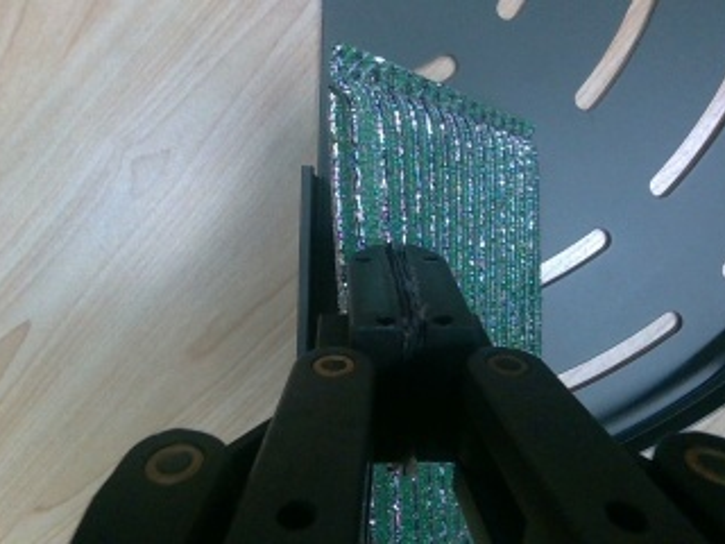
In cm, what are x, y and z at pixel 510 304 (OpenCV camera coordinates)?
(4.9, 1.1, 16.5)

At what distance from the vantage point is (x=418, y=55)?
16.9cm

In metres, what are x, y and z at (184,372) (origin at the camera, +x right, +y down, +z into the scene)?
(-0.067, 0.038, 0.183)

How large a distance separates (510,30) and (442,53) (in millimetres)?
24

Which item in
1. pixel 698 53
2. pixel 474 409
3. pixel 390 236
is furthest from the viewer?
pixel 698 53

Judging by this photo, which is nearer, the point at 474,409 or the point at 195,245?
the point at 474,409

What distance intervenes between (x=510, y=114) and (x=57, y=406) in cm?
19.8

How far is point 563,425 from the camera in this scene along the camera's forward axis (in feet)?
0.203

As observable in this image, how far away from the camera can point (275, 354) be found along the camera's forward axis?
18.3 centimetres

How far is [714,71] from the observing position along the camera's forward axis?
0.559ft

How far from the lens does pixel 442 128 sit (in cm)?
14.3

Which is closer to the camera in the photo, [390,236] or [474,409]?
[474,409]

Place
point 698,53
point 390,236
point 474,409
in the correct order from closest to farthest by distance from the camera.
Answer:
point 474,409
point 390,236
point 698,53

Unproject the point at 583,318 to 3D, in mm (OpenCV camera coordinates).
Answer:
(80, 17, 180)

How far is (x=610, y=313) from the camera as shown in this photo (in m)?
0.180

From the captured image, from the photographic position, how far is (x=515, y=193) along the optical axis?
0.543 ft

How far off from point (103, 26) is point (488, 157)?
14.0 centimetres

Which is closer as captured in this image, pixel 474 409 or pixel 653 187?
pixel 474 409

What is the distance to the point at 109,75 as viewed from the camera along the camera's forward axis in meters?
0.170

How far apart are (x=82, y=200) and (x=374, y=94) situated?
117 mm

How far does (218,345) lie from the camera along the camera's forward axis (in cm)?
18.2

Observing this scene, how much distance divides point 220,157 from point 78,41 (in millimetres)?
64
